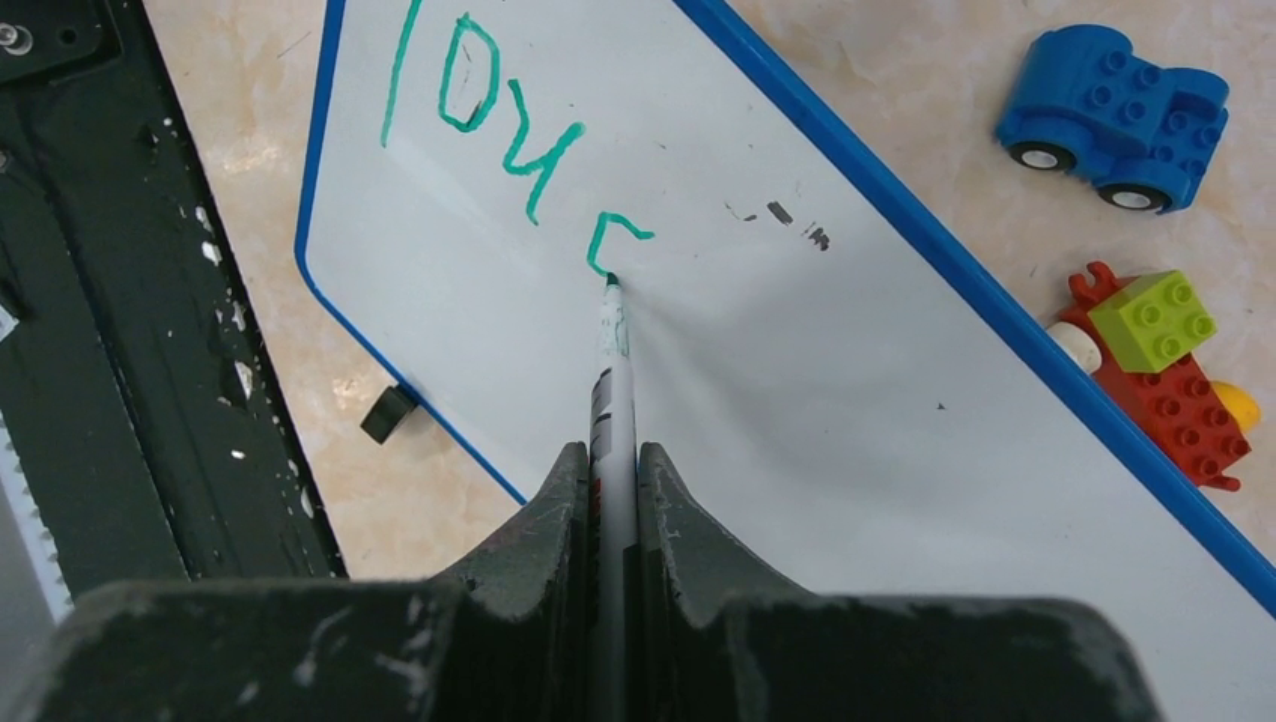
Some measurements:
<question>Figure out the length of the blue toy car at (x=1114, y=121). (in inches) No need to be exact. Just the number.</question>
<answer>4</answer>
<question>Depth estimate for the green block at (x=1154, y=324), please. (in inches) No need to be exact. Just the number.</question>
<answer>10</answer>
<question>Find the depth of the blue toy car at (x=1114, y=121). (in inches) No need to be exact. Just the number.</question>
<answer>11</answer>
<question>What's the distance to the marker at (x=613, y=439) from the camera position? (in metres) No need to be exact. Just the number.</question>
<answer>0.13</answer>
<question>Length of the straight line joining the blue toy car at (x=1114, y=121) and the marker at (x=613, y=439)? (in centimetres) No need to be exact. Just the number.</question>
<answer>28</answer>
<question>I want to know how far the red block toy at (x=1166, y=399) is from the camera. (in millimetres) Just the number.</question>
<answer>285</answer>
